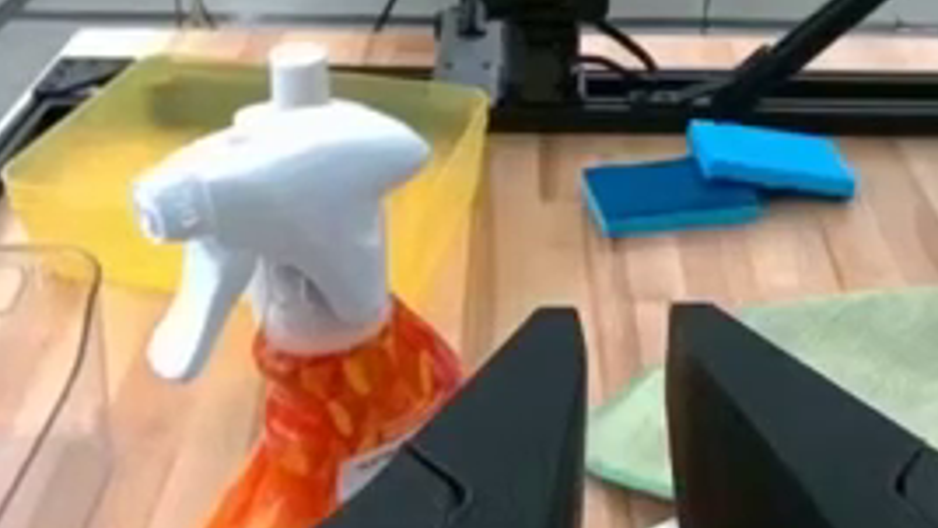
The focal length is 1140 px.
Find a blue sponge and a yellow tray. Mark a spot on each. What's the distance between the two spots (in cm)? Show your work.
Blue sponge: pixel (747, 155), depth ≈ 75.8 cm
Yellow tray: pixel (173, 99), depth ≈ 81.1 cm
Difference in the image plane ≈ 40.2 cm
Depth difference = 81.1 - 75.8 = 5.3 cm
Straight-line distance = √(difference in the image plane² + depth difference²) = √(40.2² + 5.3²) = 40.5 cm
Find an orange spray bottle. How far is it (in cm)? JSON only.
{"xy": [274, 190], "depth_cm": 27.9}
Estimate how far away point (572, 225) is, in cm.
73.2
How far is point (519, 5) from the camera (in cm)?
80.1
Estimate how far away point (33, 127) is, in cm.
81.1
